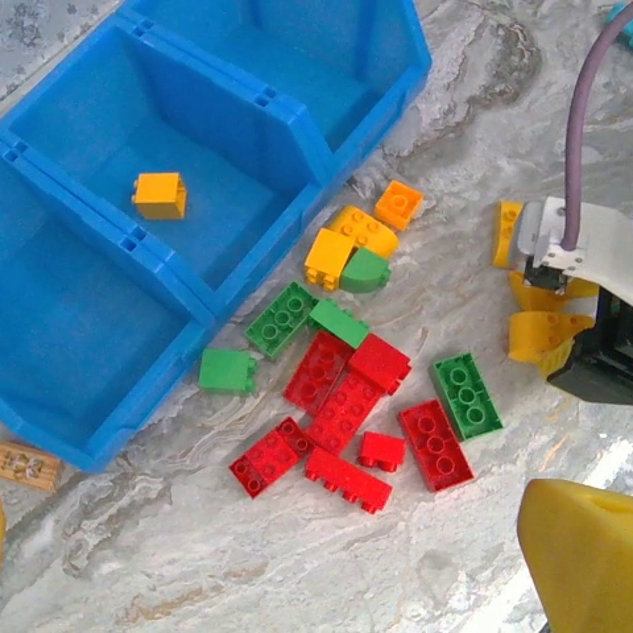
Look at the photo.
Quick check: fingertips to the tan tile at column 24, row 463, along the approach axis, how far? Measure in centimeters.
=> The fingertips would draw level with the tan tile at column 24, row 463 after a forward move of 26.4 cm.
Along the gripper's pointing direction, how far is the fingertip plane from the blue bin at column 45, row 303? Measure in centimeters.
=> The forward distance from the fingertips along the gripper's axis to the blue bin at column 45, row 303 is 37.5 cm.
How far in the gripper's pointing direction does the legos at column 350, row 397 lie beyond the fingertips? Measure in centimeters.
=> The forward offset of the legos at column 350, row 397 from the gripper's fingertips along the approach axis is 27.7 cm.
How far laterally do the gripper fingers have to travel to be aligned with the legos at column 350, row 397? Measure in centimeters.
=> Centering the tool tip on the legos at column 350, row 397 calls for a sideways translation of 7.5 cm to the right.
Sideways, where's the blue bin at column 45, row 303 compared to the fingertips? Measure in centimeters.
=> The left/right displacement of the blue bin at column 45, row 303 relative to the tool tip is 20.0 cm to the left.
Is the gripper more to the left than the tan tile at column 24, row 463 is? Write 1 for yes and 0 for no.
=> 0
